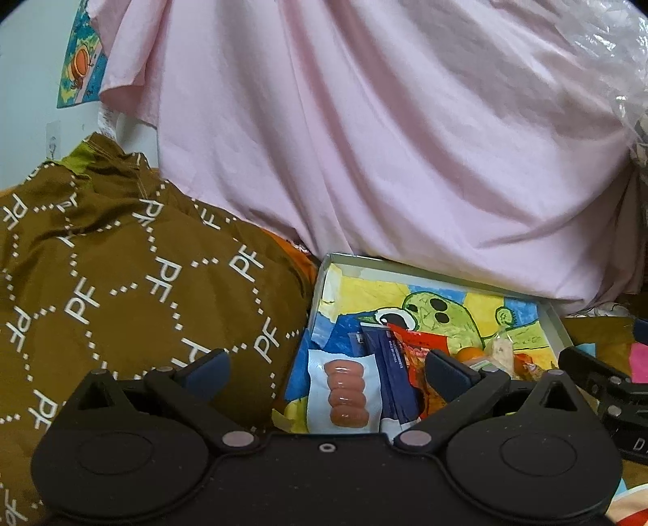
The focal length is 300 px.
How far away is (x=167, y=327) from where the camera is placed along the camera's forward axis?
0.20 metres

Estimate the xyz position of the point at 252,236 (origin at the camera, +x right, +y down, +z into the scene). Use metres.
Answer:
(-0.078, -0.045, 0.306)

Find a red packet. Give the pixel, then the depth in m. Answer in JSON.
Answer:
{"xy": [421, 344], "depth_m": 0.326}

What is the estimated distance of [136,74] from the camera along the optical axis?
285mm

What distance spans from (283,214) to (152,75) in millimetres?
304

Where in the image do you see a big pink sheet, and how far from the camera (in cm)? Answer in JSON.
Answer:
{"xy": [365, 142], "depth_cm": 32.9}

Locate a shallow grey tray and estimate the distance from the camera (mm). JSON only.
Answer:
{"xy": [446, 278], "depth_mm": 394}

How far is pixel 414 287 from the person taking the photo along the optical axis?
0.40 metres

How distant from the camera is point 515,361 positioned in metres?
0.31

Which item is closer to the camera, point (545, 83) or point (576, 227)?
point (545, 83)

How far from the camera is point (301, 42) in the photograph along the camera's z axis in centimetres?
28.6

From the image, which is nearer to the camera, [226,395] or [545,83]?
[226,395]

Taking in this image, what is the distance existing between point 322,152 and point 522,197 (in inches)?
10.59

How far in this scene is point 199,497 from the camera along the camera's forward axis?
0.130 feet

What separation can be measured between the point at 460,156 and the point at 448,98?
7.8 cm

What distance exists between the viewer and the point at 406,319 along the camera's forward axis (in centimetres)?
36.0

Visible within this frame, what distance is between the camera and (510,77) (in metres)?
0.28

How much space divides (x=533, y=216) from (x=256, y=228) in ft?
1.17

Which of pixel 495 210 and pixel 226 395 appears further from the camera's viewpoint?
pixel 495 210

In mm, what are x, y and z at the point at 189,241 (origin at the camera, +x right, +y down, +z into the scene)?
(-114, -32, 231)
